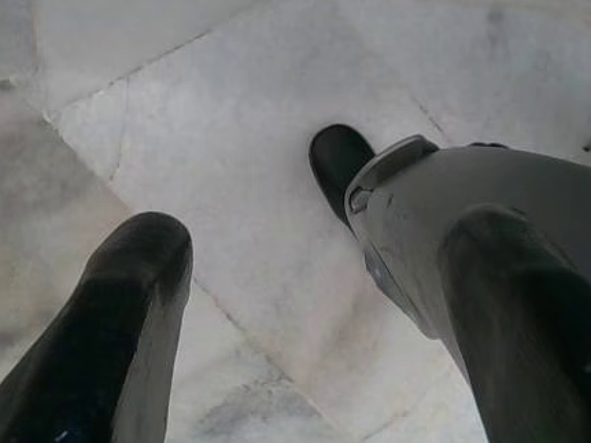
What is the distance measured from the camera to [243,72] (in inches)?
22.67

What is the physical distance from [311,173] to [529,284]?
52.3cm

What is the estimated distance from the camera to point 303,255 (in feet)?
1.99

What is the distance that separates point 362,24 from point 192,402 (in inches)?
18.17

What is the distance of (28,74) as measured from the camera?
0.57 m

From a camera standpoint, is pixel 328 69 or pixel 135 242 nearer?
pixel 135 242

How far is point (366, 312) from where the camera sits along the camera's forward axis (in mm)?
615

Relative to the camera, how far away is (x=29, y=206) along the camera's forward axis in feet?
1.94

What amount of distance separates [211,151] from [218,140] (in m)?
0.01

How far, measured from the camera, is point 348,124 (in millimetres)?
588

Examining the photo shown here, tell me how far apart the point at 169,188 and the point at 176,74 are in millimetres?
122

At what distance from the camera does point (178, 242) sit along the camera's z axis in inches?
3.76

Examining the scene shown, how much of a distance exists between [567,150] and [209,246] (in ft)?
1.32

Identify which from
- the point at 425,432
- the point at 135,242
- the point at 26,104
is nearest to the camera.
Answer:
the point at 135,242

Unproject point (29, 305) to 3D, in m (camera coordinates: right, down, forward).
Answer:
(-0.305, 0.096, 0.608)

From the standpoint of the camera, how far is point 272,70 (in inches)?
22.71

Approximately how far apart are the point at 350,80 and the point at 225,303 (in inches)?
11.03

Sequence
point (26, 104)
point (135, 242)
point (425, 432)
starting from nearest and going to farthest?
point (135, 242), point (26, 104), point (425, 432)

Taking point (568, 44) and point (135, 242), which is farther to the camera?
point (568, 44)

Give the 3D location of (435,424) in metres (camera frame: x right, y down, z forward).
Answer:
(0.161, 0.234, 0.635)

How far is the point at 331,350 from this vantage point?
2.037 feet

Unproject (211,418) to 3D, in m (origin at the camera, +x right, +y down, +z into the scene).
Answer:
(-0.098, 0.230, 0.631)

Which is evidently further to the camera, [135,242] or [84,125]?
[84,125]
